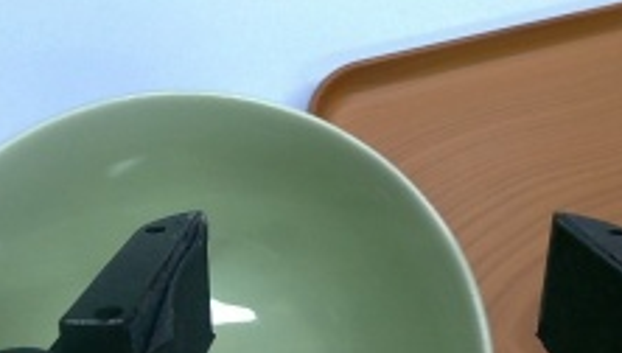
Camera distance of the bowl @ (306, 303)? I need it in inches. about 7.1 in
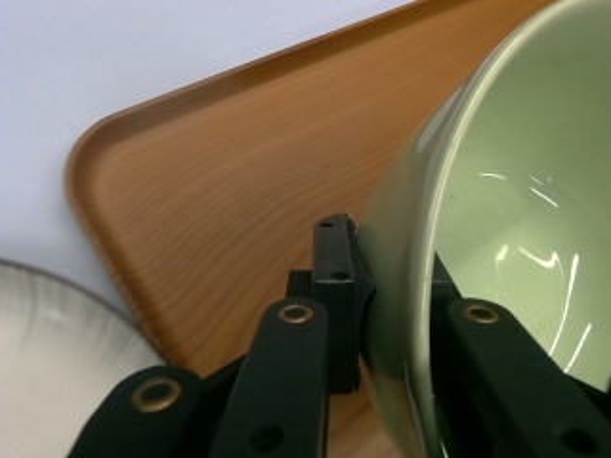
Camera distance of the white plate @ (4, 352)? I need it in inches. about 5.9 in
